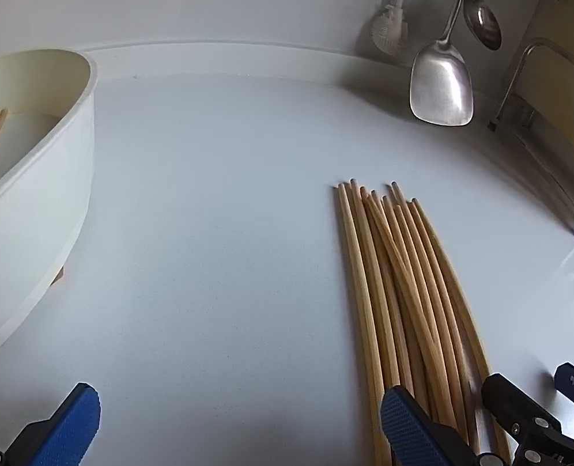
**Can you tell if the spot at (164,167) is closer to the camera than the spot at (221,423)? Return a boolean.**
False

**Which one is deeper in the image, the spot at (281,171) or the white bowl at (33,248)?**
The spot at (281,171).

**Tell me the distance from the camera to the spot at (469,154). No need to be exact.**
Around 0.35 meters.

**Which is nearest the camera out of the spot at (214,224) and the spot at (434,91)?**
The spot at (214,224).

**What distance is the spot at (185,420) from the camera at? No need to be exact.**
Around 0.12 meters.

**what is distance between the spot at (469,154) and the white bowl at (33,248)
No need to be exact.**
Around 0.39 meters.

**Estimate, in the real 3D scene, the distance from the spot at (164,167) to the spot at (214,224). No need to be exact.**
Around 0.07 meters.

